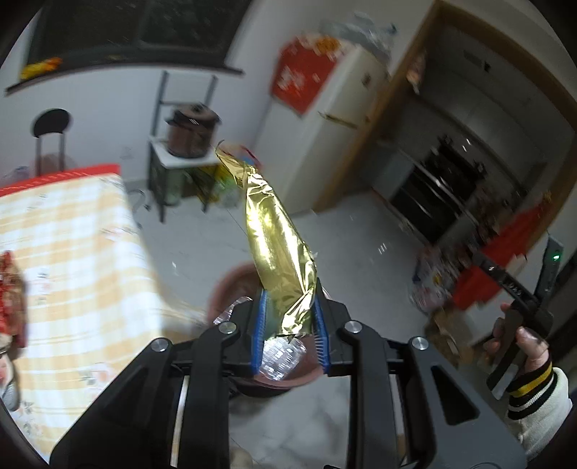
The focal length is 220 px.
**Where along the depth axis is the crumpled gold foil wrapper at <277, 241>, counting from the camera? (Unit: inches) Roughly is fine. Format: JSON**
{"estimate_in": 4}

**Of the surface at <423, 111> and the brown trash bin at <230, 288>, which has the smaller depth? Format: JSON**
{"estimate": "brown trash bin at <230, 288>"}

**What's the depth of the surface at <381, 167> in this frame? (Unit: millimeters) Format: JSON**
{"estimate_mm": 2684}

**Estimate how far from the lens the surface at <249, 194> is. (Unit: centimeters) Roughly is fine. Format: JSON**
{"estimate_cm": 12}

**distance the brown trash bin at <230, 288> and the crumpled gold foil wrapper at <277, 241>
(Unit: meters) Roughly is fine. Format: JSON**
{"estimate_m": 0.34}

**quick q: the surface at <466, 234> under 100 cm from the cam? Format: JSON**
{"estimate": false}

